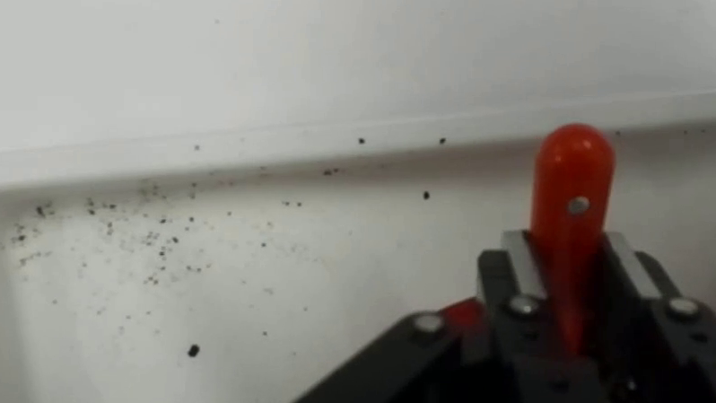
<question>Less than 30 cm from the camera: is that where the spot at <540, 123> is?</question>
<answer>yes</answer>
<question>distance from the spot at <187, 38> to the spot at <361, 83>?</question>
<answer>6.3 cm</answer>
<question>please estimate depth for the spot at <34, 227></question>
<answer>24.3 cm</answer>
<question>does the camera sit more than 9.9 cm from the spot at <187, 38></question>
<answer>yes</answer>
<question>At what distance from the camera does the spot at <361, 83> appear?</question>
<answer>23.4 cm</answer>
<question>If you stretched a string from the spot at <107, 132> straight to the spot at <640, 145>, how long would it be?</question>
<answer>18.8 cm</answer>
